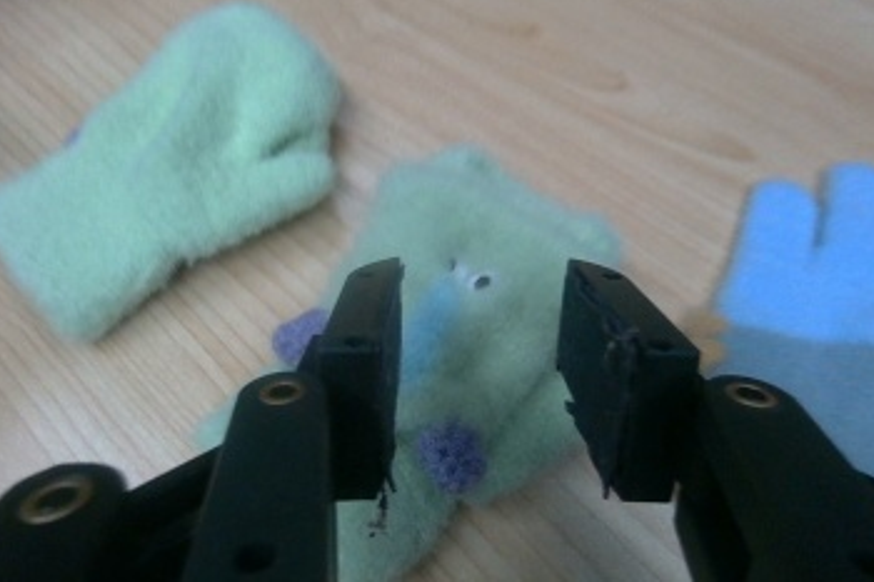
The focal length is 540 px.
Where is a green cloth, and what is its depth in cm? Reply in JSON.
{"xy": [193, 163], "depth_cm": 15.6}
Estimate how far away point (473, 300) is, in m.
0.112
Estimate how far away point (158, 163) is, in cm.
15.6
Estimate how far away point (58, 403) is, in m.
0.145
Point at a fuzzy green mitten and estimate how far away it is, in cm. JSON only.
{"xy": [483, 238], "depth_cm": 12.0}
